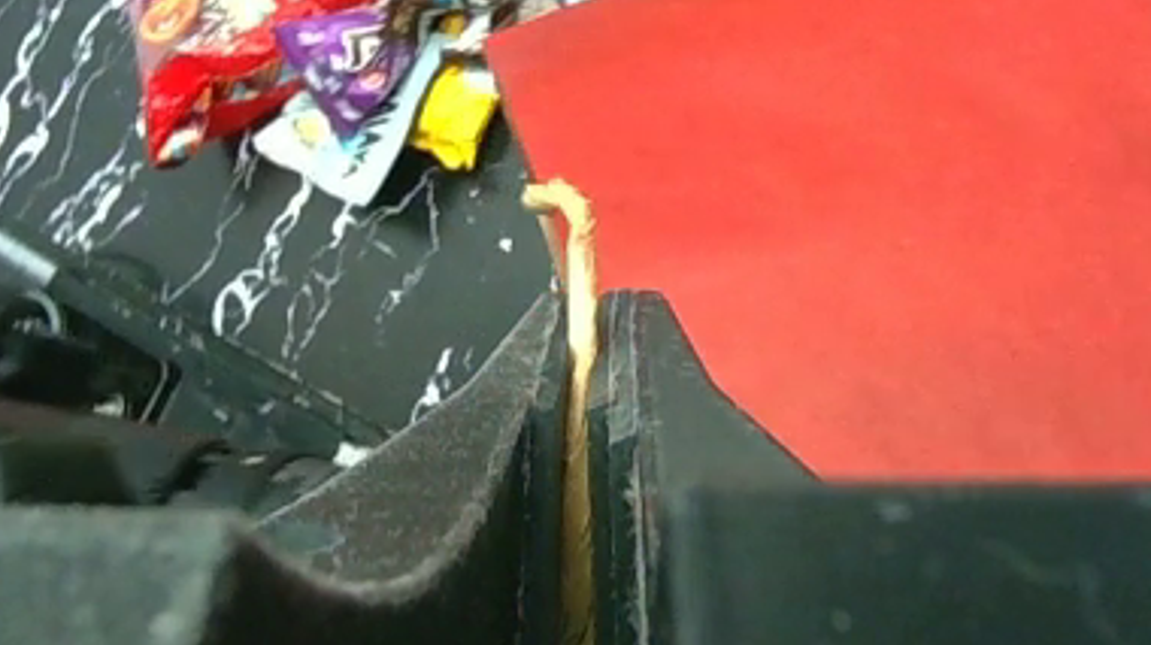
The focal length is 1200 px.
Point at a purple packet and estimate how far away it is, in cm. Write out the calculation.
Location: (349, 62)
Edges: (307, 85), (389, 28)
Apparent size = √((389 - 307)² + (85 - 28)²) = 100 px
Real size ≈ 4.8 cm
Depth = focal length · real size / apparent size = 1200 · 4.8 / 100 = 57.6 cm
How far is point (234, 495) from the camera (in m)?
0.303
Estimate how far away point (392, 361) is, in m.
0.540
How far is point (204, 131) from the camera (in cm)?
61.3
